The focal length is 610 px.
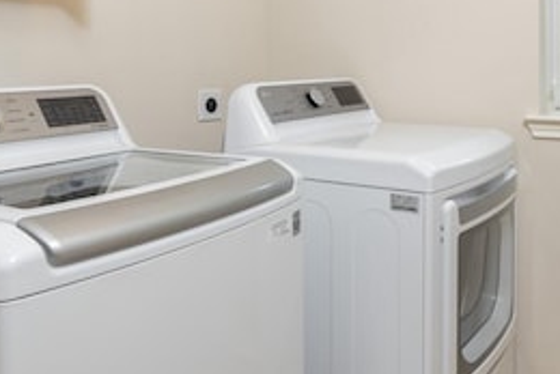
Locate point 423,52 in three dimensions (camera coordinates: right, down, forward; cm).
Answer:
(52, -48, 210)

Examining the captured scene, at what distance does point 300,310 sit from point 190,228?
15.9 inches

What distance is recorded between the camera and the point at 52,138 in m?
1.48

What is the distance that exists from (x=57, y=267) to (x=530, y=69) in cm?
157

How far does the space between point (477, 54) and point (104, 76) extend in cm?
122

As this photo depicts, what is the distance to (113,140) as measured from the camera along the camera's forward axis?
1583mm

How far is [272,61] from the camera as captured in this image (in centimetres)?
250

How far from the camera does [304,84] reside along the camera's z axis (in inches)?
78.0

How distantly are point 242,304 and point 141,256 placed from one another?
266 mm

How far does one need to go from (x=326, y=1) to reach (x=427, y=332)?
135 centimetres

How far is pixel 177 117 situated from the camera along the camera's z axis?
7.20 feet

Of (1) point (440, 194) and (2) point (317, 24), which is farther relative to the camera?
(2) point (317, 24)

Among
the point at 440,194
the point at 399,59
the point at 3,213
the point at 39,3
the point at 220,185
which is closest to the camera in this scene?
the point at 3,213

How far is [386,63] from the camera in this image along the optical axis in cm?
219

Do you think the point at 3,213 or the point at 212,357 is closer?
the point at 3,213

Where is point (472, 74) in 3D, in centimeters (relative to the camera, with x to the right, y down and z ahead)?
(67, -39, 200)

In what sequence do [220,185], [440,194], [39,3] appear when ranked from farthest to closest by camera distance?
[39,3], [440,194], [220,185]

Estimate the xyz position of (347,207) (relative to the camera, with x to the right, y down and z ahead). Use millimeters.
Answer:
(177, 44, 1548)

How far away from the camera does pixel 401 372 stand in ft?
5.04

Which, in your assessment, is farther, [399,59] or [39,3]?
[399,59]

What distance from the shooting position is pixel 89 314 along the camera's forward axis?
94 centimetres

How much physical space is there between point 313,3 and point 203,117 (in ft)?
2.02

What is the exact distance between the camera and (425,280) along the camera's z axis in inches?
57.2
